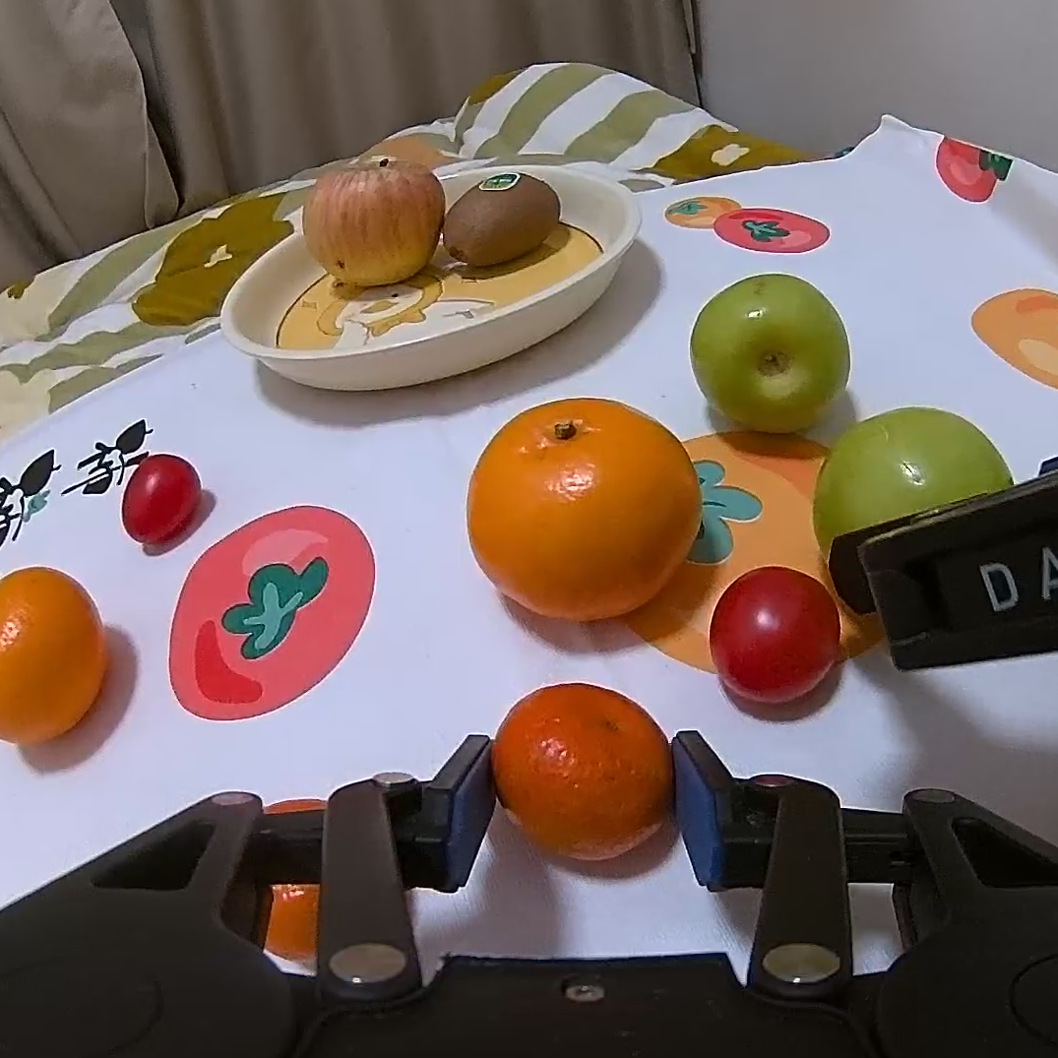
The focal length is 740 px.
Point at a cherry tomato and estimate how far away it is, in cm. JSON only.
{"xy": [773, 632], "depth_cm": 16.4}
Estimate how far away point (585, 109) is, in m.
0.931
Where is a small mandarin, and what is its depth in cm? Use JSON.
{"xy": [582, 765], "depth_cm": 13.3}
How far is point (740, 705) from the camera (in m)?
0.177
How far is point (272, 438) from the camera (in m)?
0.278
